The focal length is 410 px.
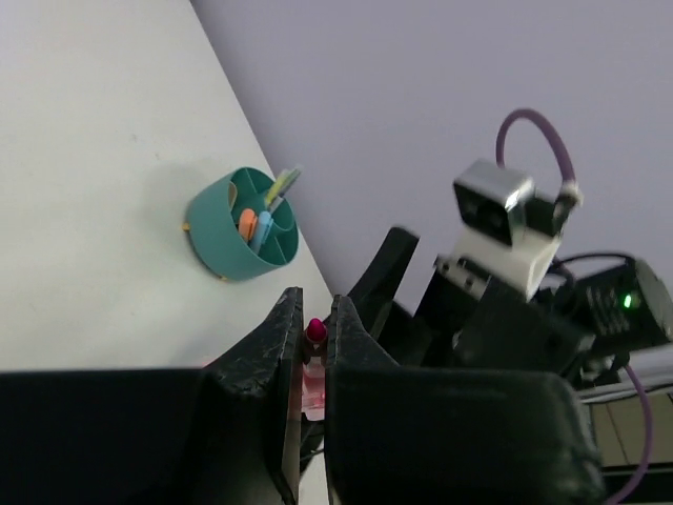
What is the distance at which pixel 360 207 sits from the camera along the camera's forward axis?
0.83m

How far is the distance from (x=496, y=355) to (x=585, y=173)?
0.58m

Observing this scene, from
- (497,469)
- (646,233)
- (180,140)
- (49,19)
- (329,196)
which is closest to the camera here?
(497,469)

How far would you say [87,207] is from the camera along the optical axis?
17.91 inches

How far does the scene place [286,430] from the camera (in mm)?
67

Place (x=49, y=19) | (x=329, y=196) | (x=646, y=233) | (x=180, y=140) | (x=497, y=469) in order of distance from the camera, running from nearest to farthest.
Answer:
(x=497, y=469), (x=49, y=19), (x=180, y=140), (x=646, y=233), (x=329, y=196)

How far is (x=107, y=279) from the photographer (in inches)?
17.62

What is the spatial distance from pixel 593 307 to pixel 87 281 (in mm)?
455

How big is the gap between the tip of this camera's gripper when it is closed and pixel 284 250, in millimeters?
476

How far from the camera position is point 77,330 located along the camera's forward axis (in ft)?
1.32

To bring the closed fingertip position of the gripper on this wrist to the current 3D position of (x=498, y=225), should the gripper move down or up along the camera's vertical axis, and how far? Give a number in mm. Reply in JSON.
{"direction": "up", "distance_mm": 34}

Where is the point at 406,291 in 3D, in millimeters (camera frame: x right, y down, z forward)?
(143, 73, 849)

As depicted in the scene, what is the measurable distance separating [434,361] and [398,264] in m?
0.07

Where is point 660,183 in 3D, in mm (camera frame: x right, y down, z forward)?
(503, -113, 633)

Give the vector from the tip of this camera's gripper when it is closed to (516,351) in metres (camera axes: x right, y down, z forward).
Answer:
(0.103, 0.035, 0.070)

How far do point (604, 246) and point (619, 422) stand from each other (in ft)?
8.98

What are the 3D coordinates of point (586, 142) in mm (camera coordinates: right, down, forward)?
(400, -182, 656)

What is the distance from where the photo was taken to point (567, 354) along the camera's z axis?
7.90 inches

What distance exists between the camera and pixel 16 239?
0.38 meters

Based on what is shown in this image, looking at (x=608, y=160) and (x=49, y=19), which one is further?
(x=608, y=160)

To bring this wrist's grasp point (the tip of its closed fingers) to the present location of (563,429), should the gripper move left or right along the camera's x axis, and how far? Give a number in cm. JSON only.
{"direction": "right", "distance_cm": 2.3}

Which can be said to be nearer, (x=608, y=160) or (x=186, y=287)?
(x=186, y=287)

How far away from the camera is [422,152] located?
0.75 m

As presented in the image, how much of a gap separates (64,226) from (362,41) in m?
0.57

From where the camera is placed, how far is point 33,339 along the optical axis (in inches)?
14.47

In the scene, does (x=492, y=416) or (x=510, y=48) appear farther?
(x=510, y=48)

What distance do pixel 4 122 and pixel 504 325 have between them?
0.49 meters
